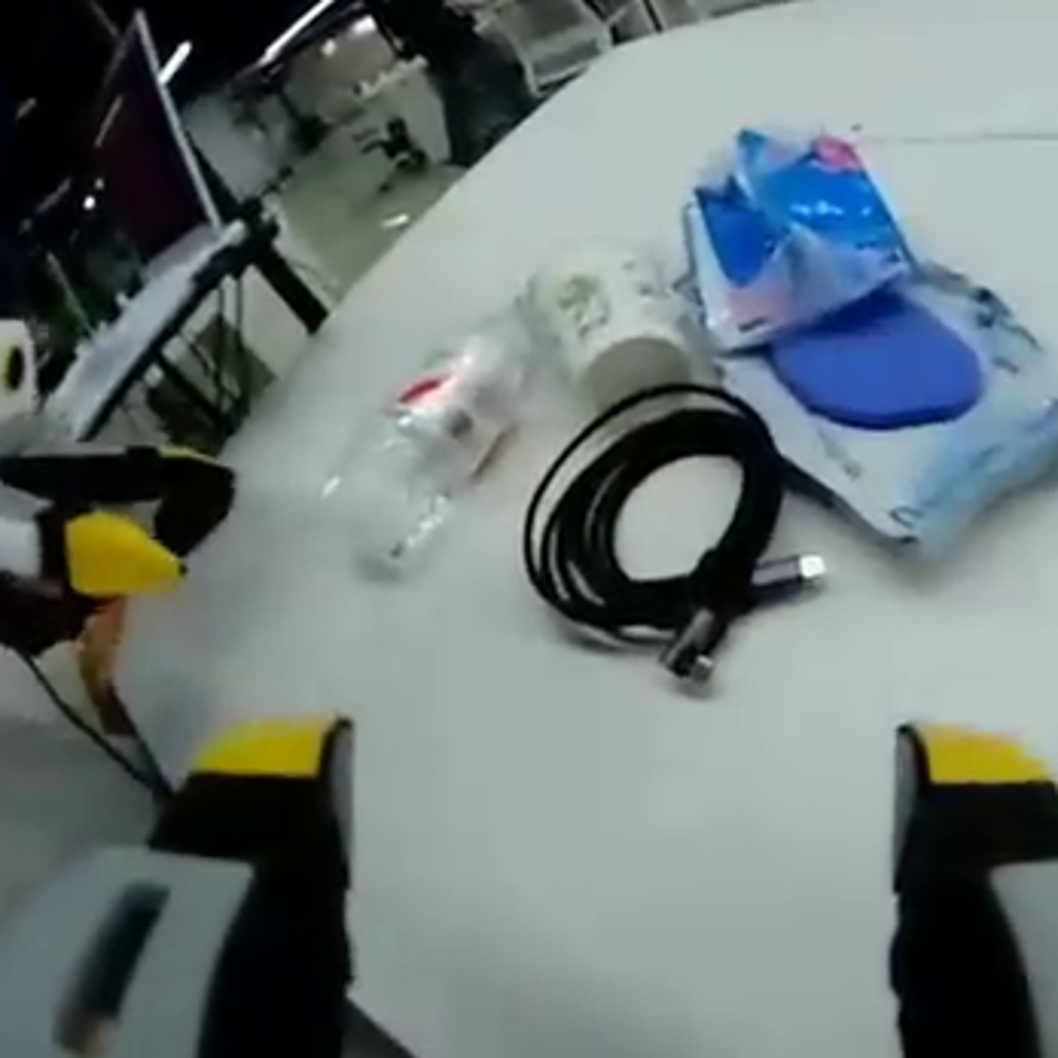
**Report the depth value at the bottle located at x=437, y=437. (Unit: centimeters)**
30.5 centimeters.

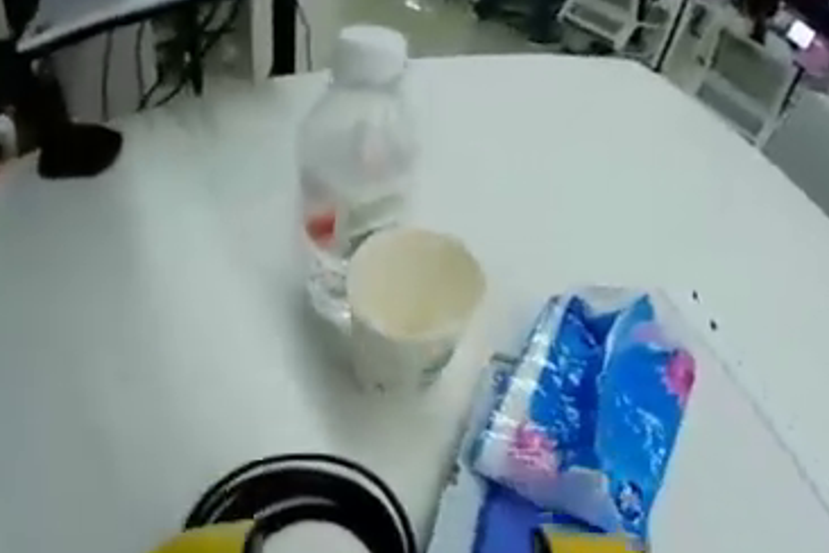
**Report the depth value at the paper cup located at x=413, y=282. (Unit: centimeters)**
24.3 centimeters.

